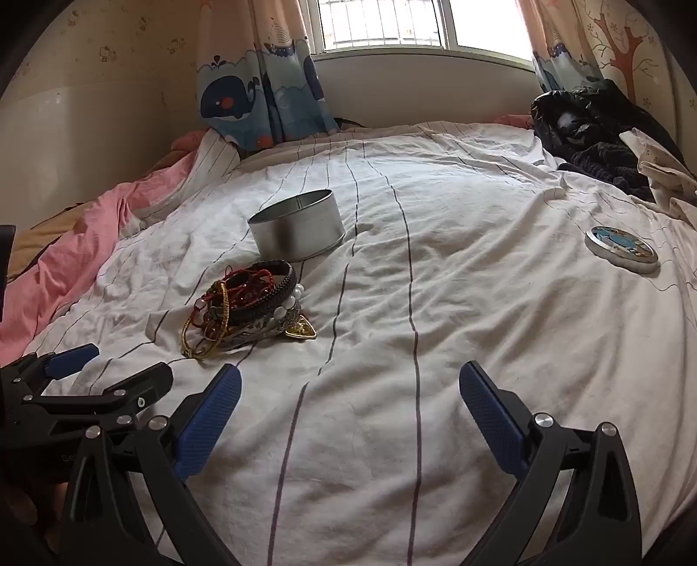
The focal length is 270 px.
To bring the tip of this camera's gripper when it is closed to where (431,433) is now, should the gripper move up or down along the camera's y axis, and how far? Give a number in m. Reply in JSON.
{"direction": "down", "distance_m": 0.024}

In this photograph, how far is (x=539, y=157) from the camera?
1.722ft

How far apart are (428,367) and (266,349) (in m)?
0.101

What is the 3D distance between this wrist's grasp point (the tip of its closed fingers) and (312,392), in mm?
24

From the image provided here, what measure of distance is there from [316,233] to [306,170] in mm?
493

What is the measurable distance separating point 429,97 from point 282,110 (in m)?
0.617

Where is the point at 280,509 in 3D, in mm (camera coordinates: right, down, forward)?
(-26, 82, 74)

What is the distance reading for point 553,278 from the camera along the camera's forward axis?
0.484 feet

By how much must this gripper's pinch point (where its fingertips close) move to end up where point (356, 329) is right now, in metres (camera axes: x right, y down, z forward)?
(0.004, -0.012, 0.044)

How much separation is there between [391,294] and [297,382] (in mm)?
102

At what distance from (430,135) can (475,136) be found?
16.4cm

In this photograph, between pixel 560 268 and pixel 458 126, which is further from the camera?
pixel 458 126

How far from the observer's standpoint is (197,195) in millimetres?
655

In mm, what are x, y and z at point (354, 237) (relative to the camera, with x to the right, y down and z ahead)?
(5, -58, 281)

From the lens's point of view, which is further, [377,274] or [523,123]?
[523,123]

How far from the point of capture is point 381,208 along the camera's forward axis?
31.7cm

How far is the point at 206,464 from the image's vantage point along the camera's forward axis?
0.086 m

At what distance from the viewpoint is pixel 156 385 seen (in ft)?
0.353

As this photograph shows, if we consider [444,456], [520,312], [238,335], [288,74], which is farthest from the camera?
[288,74]

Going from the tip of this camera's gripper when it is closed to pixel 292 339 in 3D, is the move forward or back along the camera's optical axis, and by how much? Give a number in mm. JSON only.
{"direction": "forward", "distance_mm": 49}

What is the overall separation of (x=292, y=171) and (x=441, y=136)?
482 mm

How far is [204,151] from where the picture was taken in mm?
692

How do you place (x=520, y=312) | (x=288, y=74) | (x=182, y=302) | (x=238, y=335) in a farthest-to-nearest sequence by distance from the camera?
(x=288, y=74) → (x=182, y=302) → (x=238, y=335) → (x=520, y=312)

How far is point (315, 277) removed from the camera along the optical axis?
234 mm

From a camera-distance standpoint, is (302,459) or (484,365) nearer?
(302,459)

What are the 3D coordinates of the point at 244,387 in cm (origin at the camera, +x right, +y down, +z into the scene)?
(-5.8, 5.2, 13.2)

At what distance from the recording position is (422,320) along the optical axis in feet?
0.543
